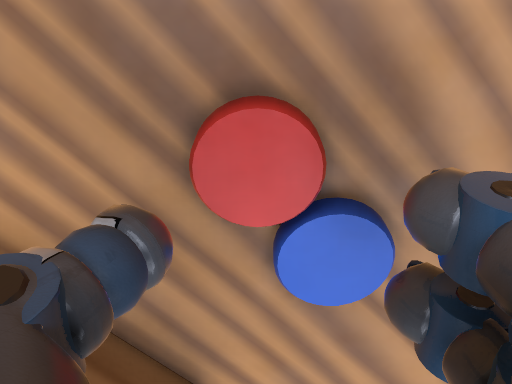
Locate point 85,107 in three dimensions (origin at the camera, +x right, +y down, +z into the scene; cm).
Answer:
(-5.9, -2.9, 13.8)

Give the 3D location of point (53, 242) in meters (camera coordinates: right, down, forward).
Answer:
(-0.083, 0.021, 0.165)

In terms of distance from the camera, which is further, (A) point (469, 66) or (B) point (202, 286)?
(B) point (202, 286)

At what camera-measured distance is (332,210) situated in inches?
5.80

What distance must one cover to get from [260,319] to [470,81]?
0.424 feet

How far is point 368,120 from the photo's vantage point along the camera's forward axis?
0.140 meters

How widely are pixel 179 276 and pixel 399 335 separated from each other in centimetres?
10.7

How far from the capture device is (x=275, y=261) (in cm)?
15.8

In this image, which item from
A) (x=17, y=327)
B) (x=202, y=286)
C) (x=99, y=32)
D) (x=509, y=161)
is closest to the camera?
(x=17, y=327)

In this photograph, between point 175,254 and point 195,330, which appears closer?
point 175,254

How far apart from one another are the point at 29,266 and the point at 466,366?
0.097m

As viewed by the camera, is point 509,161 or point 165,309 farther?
point 165,309

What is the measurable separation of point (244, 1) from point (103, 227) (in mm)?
79

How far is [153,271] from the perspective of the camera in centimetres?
10.2

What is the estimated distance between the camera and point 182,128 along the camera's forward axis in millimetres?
141

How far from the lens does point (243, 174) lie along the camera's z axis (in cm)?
13.9

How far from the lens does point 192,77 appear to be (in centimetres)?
13.3

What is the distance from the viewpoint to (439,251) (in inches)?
3.72

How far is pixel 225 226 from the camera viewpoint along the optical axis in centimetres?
16.1

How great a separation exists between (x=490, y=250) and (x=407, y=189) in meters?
0.075

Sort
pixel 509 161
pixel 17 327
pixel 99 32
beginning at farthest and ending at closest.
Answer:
1. pixel 509 161
2. pixel 99 32
3. pixel 17 327

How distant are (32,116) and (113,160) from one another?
3.0cm

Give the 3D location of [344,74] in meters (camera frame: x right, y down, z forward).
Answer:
(0.029, -0.039, 0.132)
